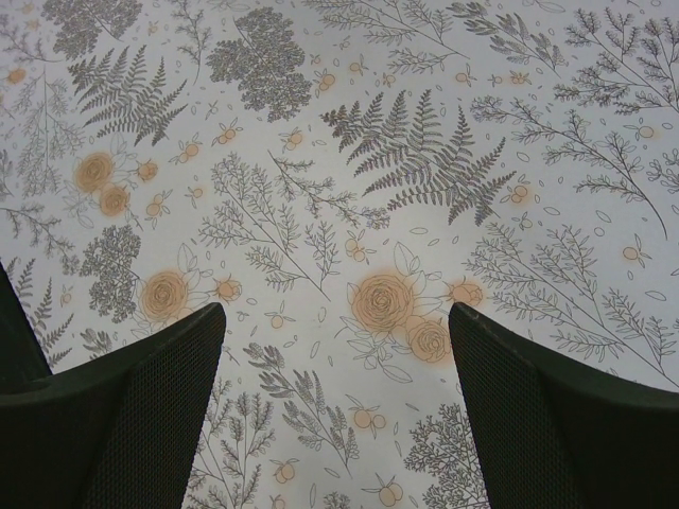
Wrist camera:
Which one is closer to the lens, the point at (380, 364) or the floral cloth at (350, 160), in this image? point at (380, 364)
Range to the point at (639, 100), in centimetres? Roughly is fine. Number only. 29
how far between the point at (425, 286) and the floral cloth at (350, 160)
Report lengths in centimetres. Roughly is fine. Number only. 11
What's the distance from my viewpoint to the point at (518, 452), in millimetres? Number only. 94
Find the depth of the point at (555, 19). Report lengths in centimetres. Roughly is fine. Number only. 32
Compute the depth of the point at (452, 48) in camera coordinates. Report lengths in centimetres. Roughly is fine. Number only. 33
